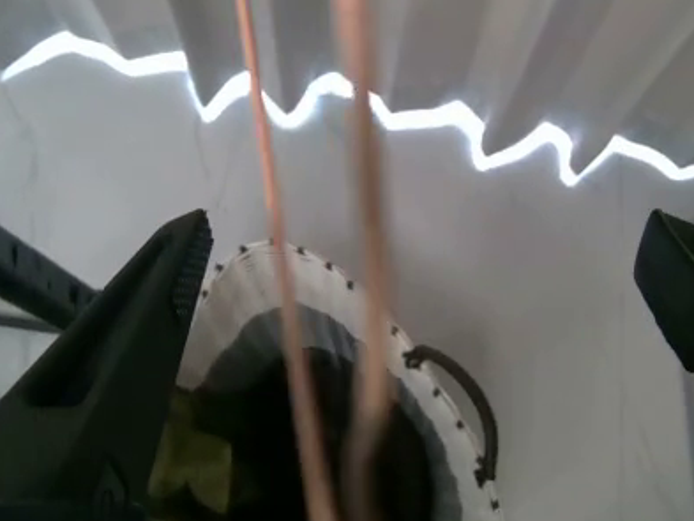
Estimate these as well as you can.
### Compute the depth of the spot at column 498, row 113 in camera coordinates. Round it. Use a full sentence.
The spot at column 498, row 113 lies at roughly 108 cm from the camera.

### Find the depth of the spot at column 636, row 108. Round it. Use a full sentence.
The image puts the spot at column 636, row 108 at a depth of 100 cm.

### What's the range from the camera to the spot at column 502, row 336? Round it. Use a full sentence.
From where the picture was taken, the spot at column 502, row 336 is about 108 cm away.

### Depth check: is the spot at column 4, row 45 in front of the spot at column 241, row 385 from the camera's point of view? Return a boolean.
false

### I want to know how far the spot at column 456, row 101 is from the camera. Round it. Use a full sentence.
The distance from the camera to the spot at column 456, row 101 is 114 cm.

### Need depth of the spot at column 407, row 101 from the camera. Round it. Use a full sentence.
The depth of the spot at column 407, row 101 is 113 cm.

### Judging from the image, how far is the spot at column 498, row 113 from the spot at column 4, row 45? Round it. Use a full sentence.
The real-world distance between the spot at column 498, row 113 and the spot at column 4, row 45 is approximately 98 cm.

